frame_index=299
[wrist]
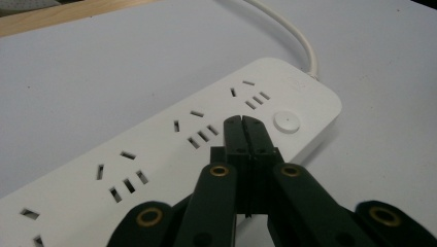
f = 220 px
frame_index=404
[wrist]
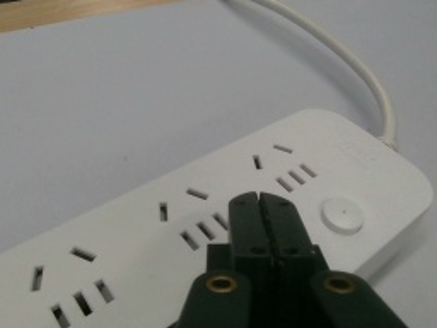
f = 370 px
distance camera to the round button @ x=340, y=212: 126 millimeters
